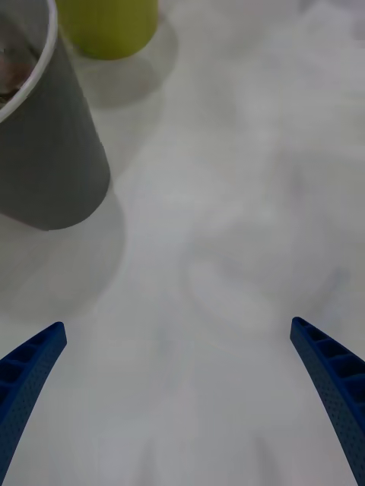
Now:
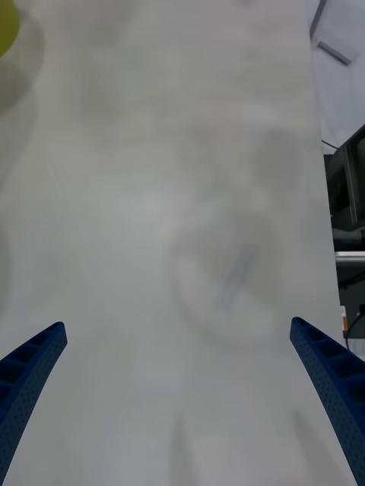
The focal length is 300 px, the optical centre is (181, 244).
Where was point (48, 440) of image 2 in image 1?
[140, 399]
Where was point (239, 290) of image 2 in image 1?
[328, 304]
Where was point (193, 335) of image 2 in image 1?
[281, 335]
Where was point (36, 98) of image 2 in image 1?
[163, 96]
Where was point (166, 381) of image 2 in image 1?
[251, 370]
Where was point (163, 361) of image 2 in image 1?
[251, 352]
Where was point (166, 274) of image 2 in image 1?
[264, 277]
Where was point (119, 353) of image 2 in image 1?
[213, 338]
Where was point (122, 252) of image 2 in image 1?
[227, 250]
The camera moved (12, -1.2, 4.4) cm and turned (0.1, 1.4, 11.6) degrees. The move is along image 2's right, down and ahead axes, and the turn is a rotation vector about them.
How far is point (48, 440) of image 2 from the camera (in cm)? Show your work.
Same point in image 1: (140, 399)
Lens distortion: small
Corrected for the turn = (140, 399) rotated by (-0.1, -1.4, -11.6) degrees = (165, 406)
Disparity in x = 165 - 48 = 117 px
Pixels from centre = 165 - 181 = -16 px
Depth = (focal length · move right - pixels from centre · move ahead) / disparity = (300 · 12 - (-16) · 4.4) / 117 = (3600 - (-70.4)) / 117 = 3670.4 / 117 = 31.4 cm
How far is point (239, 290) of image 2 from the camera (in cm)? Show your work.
Same point in image 1: (328, 304)
Lens distortion: small
Corrected for the turn = (328, 304) rotated by (-0.1, -1.4, -11.6) degrees = (328, 274)
Disparity in x = 328 - 239 = 89 px
Pixels from centre = 328 - 181 = 147 px
Depth = (focal length · move right - pixels from centre · move ahead) / disparity = (300 · 12 - 147 · 4.4) / 89 = (3600 - 646.8) / 89 = 2953.2 / 89 = 33.2 cm
